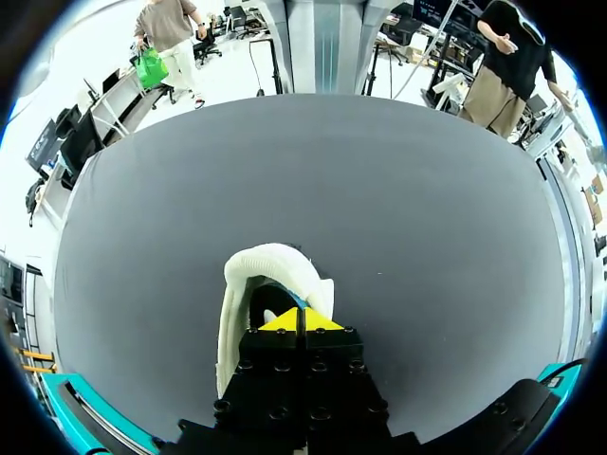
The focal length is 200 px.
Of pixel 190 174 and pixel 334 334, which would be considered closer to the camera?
pixel 334 334

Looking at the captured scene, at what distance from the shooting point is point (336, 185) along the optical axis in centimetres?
24.9

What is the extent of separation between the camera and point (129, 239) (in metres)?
0.24

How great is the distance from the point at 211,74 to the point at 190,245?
310.0cm

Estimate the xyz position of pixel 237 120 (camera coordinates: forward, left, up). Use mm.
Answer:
(313, 118, 205)

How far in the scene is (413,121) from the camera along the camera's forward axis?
300mm

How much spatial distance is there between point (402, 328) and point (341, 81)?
0.71m

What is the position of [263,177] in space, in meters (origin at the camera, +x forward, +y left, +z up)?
(0.259, 0.052, 0.074)

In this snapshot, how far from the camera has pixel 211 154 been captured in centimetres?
28.6

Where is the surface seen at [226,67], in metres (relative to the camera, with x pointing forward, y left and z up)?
(2.039, 1.112, 2.420)

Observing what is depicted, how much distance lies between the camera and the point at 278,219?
0.774 feet

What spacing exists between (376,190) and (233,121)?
0.903ft

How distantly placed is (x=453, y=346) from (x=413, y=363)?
6.3 cm

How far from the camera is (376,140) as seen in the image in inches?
10.96

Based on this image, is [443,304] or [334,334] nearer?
[334,334]

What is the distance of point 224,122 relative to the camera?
31.5 cm

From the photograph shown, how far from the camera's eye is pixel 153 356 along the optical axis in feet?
0.57

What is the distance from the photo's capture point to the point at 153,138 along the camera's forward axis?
1.079 feet

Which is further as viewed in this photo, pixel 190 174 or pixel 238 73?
pixel 238 73

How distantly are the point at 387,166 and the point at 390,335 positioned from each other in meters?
0.22

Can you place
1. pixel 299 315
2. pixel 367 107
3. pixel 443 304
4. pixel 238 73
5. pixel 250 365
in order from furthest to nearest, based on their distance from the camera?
1. pixel 238 73
2. pixel 367 107
3. pixel 443 304
4. pixel 299 315
5. pixel 250 365

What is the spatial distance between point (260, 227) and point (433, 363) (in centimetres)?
27.2

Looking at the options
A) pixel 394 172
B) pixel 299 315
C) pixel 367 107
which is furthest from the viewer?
pixel 367 107
